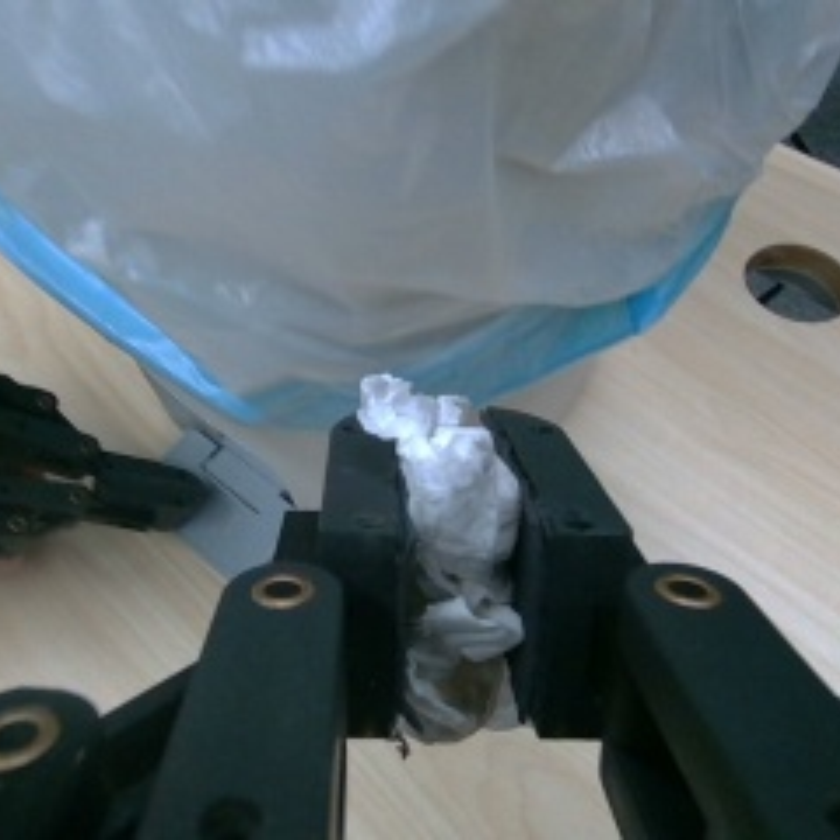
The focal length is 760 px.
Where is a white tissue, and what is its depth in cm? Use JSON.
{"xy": [460, 477], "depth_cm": 9.0}
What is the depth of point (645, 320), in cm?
20.3
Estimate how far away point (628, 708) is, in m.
0.072
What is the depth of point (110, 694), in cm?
28.4
